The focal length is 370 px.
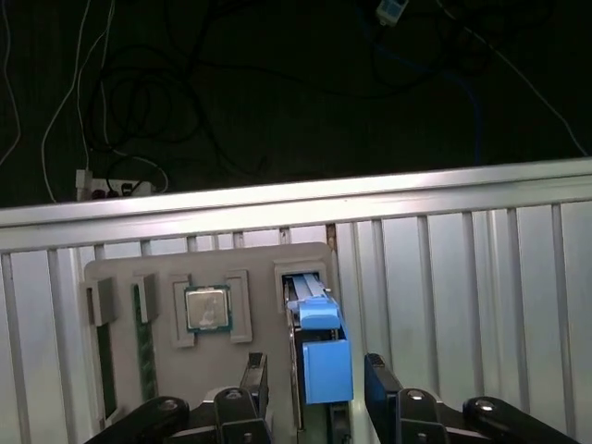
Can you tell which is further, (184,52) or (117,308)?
(184,52)

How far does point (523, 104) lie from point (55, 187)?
1520 mm

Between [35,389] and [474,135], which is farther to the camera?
[474,135]

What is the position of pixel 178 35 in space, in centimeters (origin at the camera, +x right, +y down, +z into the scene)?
(-36.6, -59.7, 113.3)

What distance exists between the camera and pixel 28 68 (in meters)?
1.14

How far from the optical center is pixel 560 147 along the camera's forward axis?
1.18m

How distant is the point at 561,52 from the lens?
1.17m

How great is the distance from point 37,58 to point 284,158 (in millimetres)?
843

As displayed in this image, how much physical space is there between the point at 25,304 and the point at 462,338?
382 mm

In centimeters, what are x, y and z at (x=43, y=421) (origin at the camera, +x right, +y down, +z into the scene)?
(-21.9, 16.9, 31.5)

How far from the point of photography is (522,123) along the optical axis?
117.4 cm

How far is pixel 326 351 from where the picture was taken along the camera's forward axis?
15.7 centimetres

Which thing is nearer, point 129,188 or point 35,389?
point 35,389

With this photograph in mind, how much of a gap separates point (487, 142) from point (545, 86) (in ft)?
0.86

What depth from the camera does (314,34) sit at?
1141 mm

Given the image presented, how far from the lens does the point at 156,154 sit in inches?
44.92

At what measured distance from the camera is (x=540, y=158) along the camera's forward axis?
1180 millimetres

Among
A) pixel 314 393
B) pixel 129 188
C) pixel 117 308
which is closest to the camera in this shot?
pixel 314 393

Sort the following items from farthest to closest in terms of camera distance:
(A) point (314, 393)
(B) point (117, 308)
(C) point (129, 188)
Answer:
(C) point (129, 188)
(B) point (117, 308)
(A) point (314, 393)

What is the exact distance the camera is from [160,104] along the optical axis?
3.737ft

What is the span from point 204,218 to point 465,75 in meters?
1.16

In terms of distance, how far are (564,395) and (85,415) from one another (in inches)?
16.72

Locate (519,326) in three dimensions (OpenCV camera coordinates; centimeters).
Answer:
(19.9, 8.8, 32.2)
